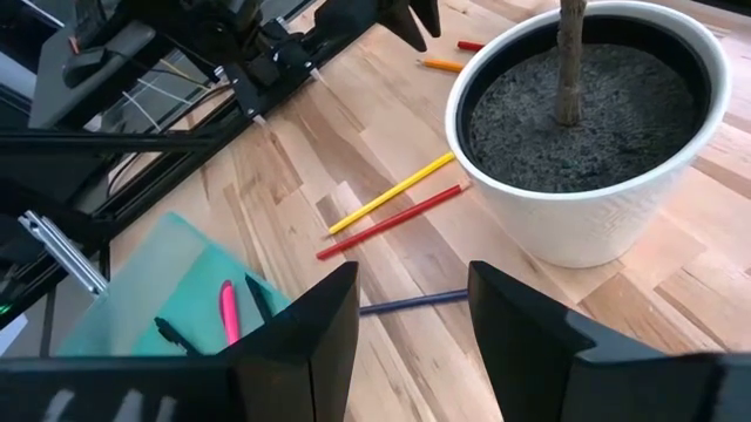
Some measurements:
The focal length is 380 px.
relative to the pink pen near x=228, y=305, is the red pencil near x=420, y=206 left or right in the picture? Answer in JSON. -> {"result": "right"}
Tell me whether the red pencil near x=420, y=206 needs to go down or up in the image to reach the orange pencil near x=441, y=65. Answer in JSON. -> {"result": "up"}
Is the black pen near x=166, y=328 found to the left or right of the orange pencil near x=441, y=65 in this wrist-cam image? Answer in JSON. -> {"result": "left"}
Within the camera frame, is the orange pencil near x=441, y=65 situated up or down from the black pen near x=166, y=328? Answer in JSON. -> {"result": "up"}
